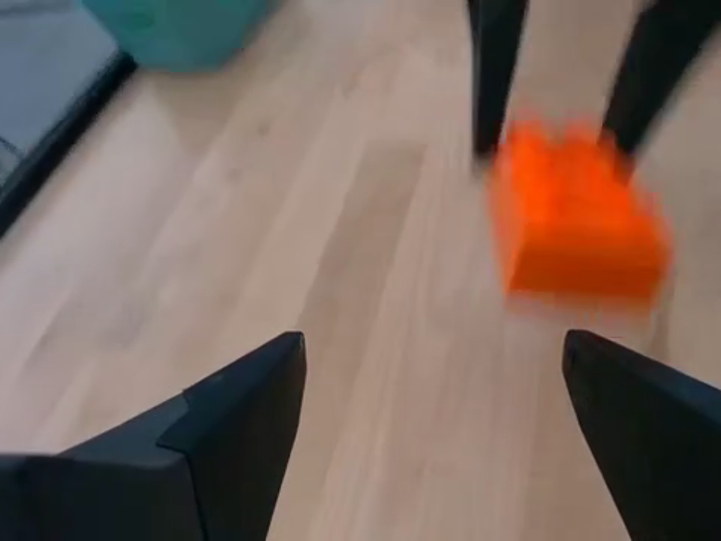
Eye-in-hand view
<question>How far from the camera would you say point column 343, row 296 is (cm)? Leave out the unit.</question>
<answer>29</answer>
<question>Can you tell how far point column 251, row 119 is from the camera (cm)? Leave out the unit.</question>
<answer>42</answer>
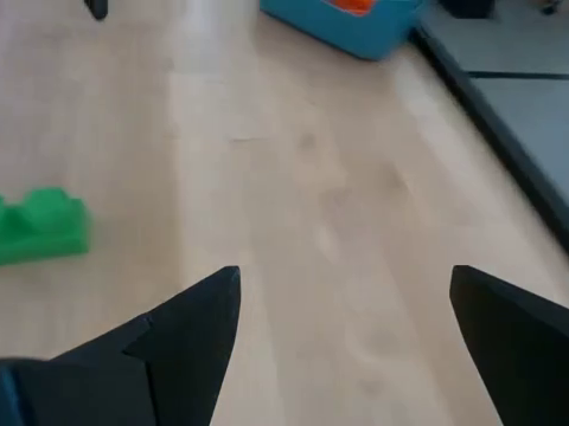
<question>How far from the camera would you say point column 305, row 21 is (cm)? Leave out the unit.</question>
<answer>43</answer>
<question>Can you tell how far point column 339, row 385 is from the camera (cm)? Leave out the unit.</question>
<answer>22</answer>
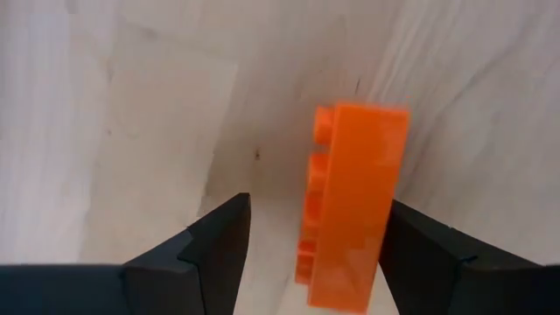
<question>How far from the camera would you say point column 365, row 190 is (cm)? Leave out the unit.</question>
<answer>8</answer>
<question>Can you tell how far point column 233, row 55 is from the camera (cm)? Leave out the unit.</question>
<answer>10</answer>
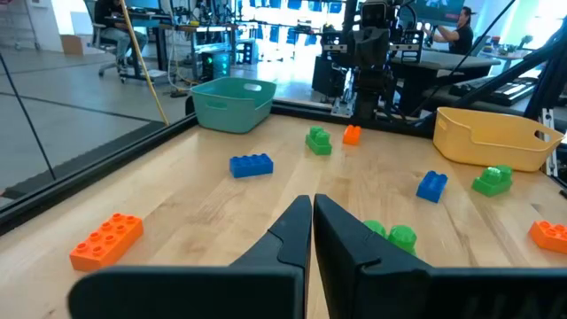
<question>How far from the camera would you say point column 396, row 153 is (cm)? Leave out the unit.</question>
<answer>58</answer>
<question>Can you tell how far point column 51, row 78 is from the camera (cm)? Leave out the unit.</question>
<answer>412</answer>
